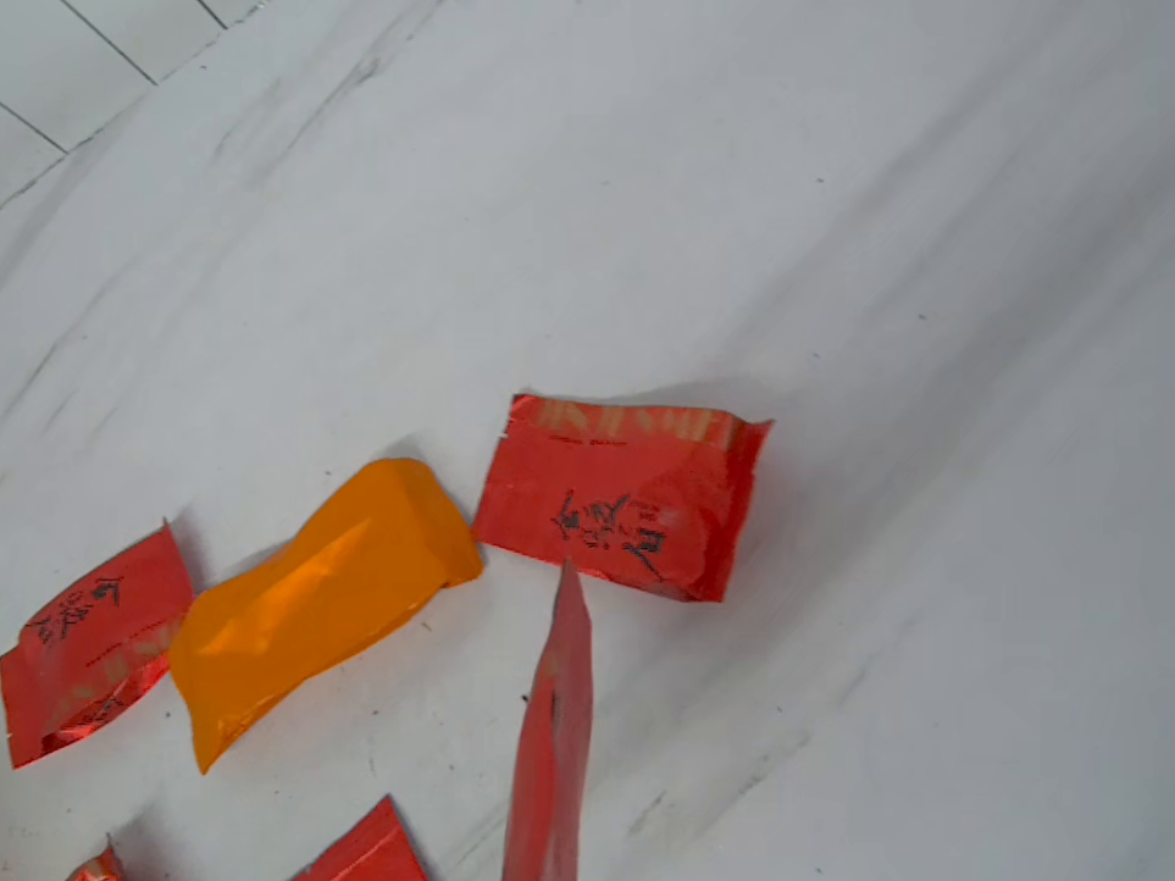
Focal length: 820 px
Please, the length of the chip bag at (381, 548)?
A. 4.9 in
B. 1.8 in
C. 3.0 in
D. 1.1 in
A. 4.9 in
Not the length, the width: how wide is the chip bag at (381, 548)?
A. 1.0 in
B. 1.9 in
B. 1.9 in
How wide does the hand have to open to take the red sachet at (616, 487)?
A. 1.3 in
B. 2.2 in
B. 2.2 in
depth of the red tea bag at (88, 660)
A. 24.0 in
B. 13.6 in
B. 13.6 in
